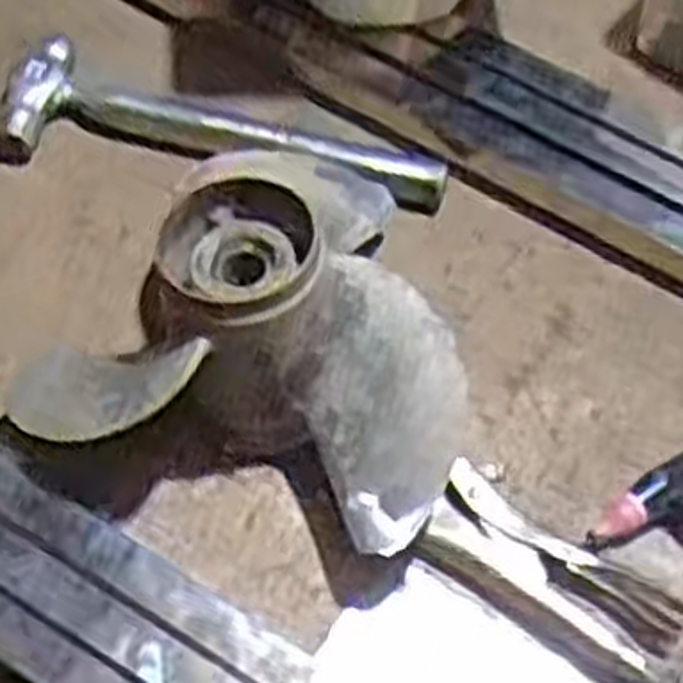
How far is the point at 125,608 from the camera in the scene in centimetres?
62.7

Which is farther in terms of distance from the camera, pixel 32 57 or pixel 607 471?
pixel 32 57

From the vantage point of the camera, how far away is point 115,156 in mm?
762

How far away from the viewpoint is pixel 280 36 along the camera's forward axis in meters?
0.789

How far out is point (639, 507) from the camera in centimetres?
67.3

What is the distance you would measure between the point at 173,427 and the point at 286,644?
131 millimetres

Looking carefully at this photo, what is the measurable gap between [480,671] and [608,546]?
0.092 metres

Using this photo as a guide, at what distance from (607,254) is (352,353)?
0.200 metres

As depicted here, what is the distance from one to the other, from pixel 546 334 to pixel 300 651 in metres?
0.227

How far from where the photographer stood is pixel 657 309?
0.748 m

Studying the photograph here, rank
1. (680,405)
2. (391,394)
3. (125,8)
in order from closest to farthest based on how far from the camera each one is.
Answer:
(391,394) → (680,405) → (125,8)

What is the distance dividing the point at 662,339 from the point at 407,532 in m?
0.202

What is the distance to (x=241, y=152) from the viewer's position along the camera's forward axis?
0.727 m

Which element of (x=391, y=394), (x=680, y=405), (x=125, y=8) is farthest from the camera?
(x=125, y=8)

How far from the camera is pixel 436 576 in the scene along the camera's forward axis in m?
0.665

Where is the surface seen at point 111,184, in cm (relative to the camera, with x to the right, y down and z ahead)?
(-13.1, -8.9, 75.9)

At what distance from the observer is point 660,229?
0.745 meters

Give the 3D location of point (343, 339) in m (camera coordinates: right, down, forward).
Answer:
(0.001, -0.001, 0.633)

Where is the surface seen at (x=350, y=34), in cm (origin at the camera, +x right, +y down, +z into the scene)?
(0.5, -18.2, 78.2)

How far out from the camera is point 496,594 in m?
0.660

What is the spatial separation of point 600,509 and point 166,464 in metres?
0.228

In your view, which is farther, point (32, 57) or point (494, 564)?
point (32, 57)

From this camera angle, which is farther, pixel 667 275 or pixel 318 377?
pixel 667 275
